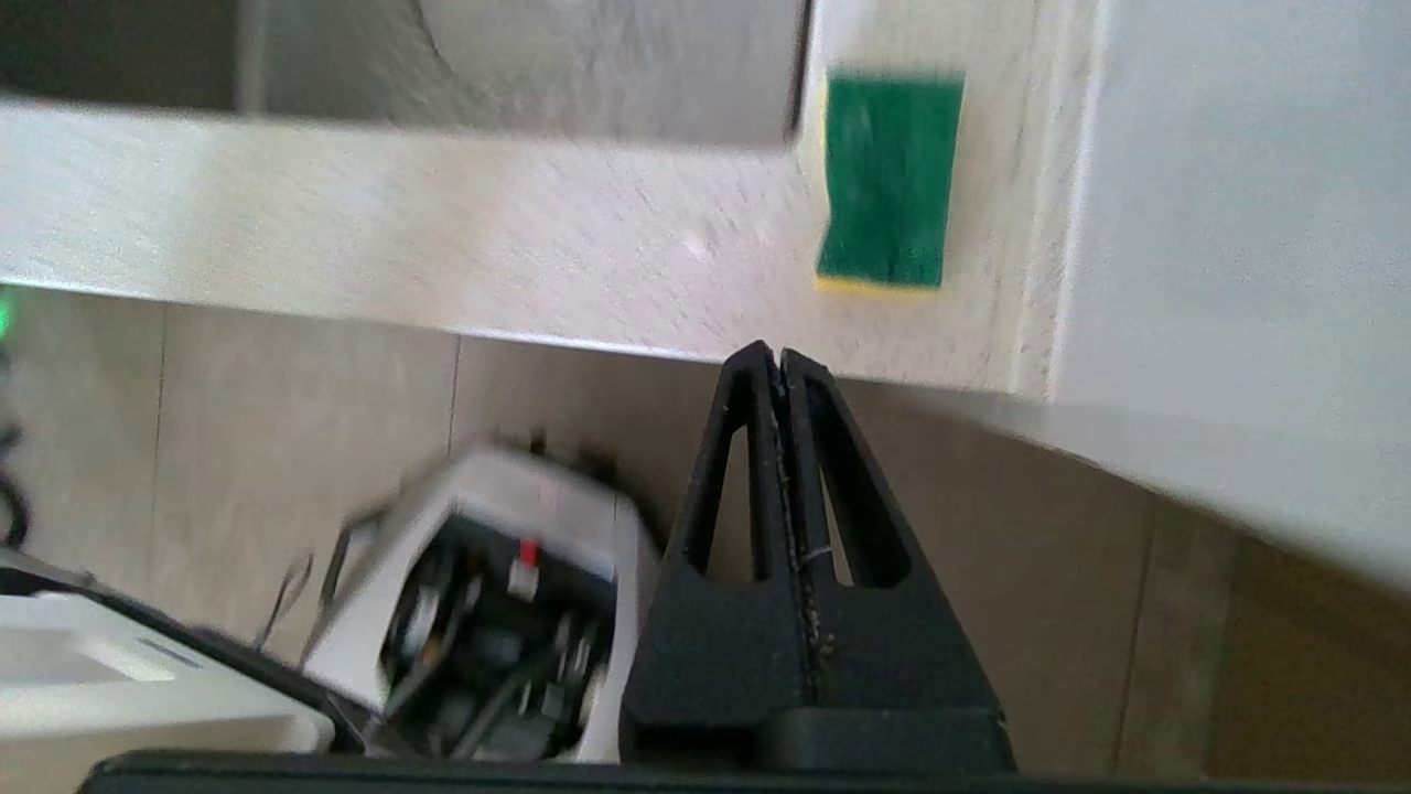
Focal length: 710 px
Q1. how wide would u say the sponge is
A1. Roughly 0.058 metres

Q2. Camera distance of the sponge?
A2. Roughly 0.330 metres

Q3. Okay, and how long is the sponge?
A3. Roughly 0.098 metres

